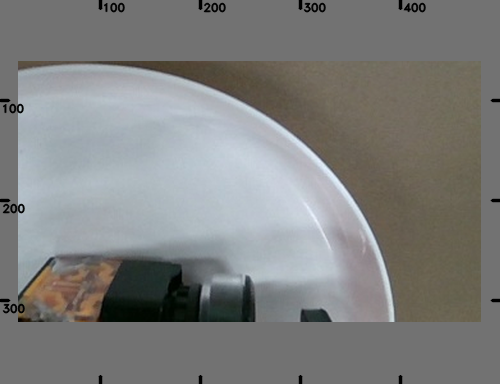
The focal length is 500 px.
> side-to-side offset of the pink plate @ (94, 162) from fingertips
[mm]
Left by 18 millimeters.
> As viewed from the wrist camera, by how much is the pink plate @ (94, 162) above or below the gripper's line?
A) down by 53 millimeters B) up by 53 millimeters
B
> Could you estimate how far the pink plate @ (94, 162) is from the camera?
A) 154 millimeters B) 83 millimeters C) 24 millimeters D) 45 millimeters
A
